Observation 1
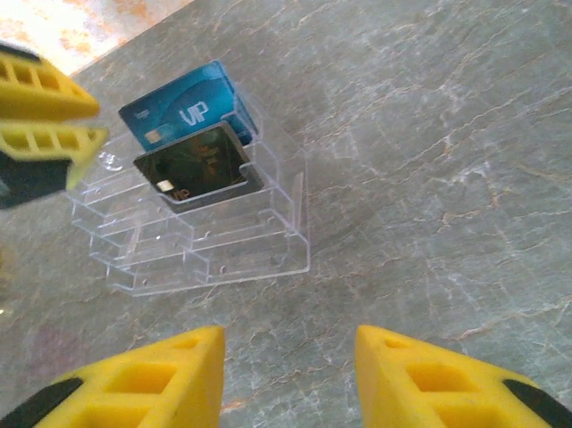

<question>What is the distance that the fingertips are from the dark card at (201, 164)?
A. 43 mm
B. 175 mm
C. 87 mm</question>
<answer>B. 175 mm</answer>
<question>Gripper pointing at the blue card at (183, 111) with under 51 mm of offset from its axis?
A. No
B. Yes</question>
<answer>A. No</answer>
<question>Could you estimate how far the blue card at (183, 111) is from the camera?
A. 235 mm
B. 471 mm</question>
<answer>A. 235 mm</answer>
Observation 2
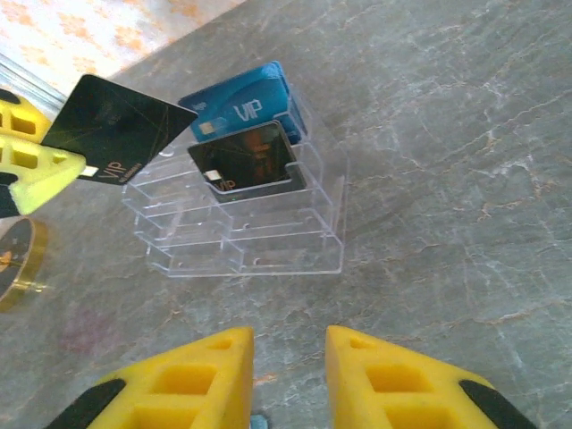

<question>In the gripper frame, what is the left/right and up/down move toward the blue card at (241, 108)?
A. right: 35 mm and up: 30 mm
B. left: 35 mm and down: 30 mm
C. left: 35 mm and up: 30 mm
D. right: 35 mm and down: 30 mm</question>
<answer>C. left: 35 mm and up: 30 mm</answer>
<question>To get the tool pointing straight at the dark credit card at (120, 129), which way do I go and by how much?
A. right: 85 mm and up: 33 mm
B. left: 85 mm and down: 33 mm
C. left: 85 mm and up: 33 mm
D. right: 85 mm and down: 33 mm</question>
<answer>C. left: 85 mm and up: 33 mm</answer>
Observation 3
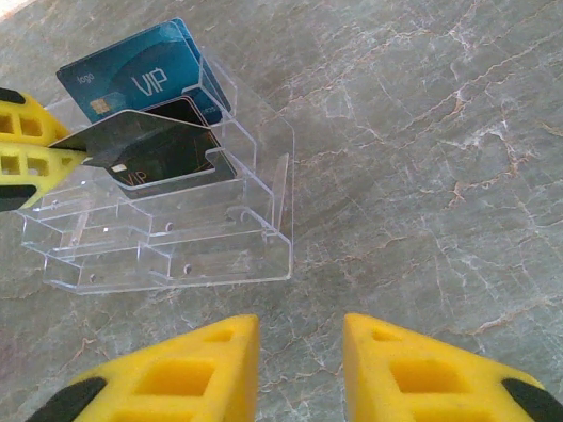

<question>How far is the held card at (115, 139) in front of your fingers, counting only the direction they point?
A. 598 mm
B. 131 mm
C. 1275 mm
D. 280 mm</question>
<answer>B. 131 mm</answer>
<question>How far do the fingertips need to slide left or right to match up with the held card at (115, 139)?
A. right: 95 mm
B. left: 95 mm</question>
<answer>B. left: 95 mm</answer>
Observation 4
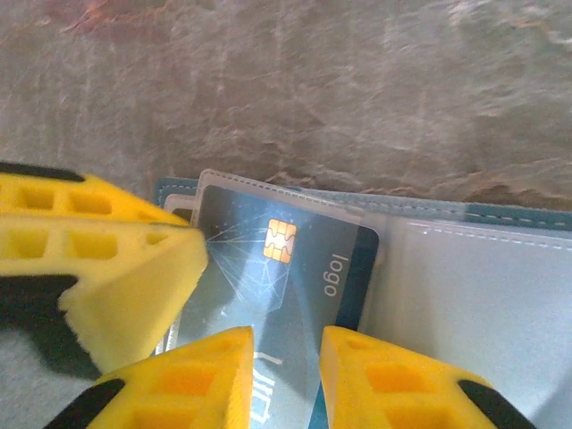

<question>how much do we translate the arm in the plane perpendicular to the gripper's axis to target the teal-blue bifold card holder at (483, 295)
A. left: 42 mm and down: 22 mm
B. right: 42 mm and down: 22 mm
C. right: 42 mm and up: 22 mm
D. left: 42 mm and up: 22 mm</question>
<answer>C. right: 42 mm and up: 22 mm</answer>
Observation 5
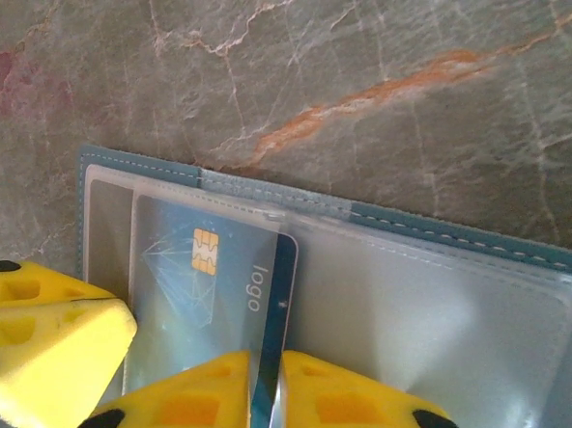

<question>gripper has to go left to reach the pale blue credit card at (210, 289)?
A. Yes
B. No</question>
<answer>A. Yes</answer>
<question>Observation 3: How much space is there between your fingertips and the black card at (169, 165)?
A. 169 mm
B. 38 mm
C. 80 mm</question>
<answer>A. 169 mm</answer>
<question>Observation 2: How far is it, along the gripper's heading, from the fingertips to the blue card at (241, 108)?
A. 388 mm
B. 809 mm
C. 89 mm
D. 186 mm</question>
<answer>D. 186 mm</answer>
